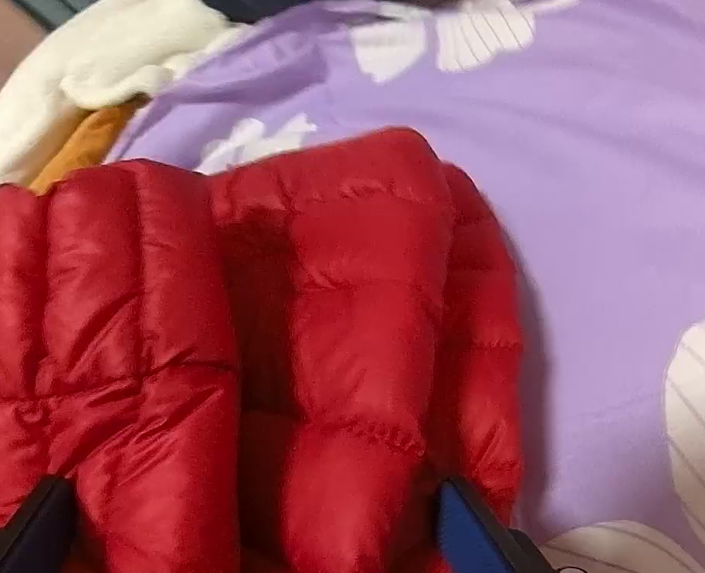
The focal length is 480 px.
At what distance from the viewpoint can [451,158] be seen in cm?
25.6

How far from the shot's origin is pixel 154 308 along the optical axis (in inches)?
4.02

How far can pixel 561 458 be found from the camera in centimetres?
13.5

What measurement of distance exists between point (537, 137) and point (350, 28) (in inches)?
9.98

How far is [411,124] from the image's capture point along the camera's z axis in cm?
29.9

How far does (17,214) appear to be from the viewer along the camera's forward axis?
109mm

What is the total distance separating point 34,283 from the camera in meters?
0.10

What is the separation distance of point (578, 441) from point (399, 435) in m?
0.07

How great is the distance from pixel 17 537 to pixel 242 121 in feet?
1.50

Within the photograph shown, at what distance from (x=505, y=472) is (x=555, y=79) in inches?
8.97

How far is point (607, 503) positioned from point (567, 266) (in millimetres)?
93

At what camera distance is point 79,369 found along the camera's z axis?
0.09 m

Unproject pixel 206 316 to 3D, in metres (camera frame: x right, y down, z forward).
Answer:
(-0.034, 0.007, 0.107)

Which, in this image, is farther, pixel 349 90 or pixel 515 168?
pixel 349 90

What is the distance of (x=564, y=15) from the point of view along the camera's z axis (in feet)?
0.91

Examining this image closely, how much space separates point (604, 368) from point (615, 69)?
0.592 feet

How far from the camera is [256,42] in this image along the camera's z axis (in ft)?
1.37

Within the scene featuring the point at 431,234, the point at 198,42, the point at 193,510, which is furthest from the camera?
the point at 198,42

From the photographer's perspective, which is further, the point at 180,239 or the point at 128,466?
the point at 180,239

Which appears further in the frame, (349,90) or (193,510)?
(349,90)

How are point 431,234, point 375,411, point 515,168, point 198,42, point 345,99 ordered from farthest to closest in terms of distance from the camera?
point 198,42
point 345,99
point 515,168
point 431,234
point 375,411

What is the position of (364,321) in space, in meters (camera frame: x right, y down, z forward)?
(0.003, 0.009, 0.117)

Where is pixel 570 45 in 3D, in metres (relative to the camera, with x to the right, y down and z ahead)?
(0.146, -0.156, 0.255)
